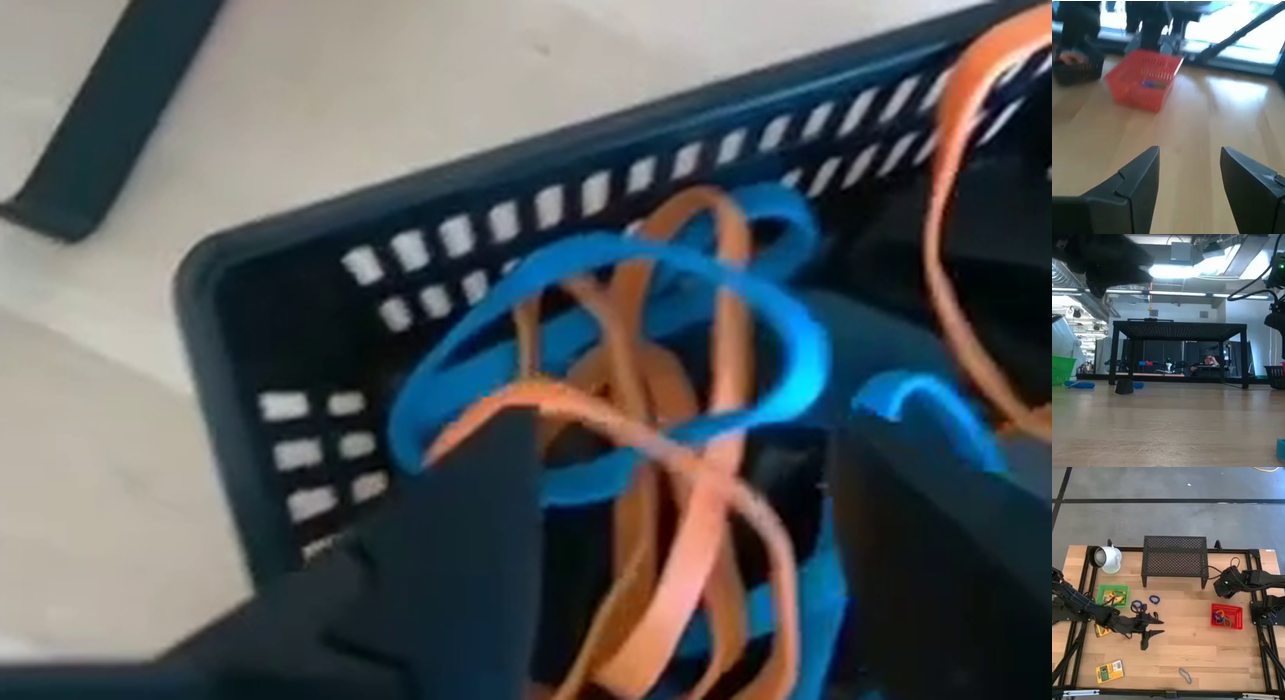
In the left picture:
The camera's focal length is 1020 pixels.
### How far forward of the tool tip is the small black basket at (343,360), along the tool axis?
around 5.3 cm

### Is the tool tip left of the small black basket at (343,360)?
nope

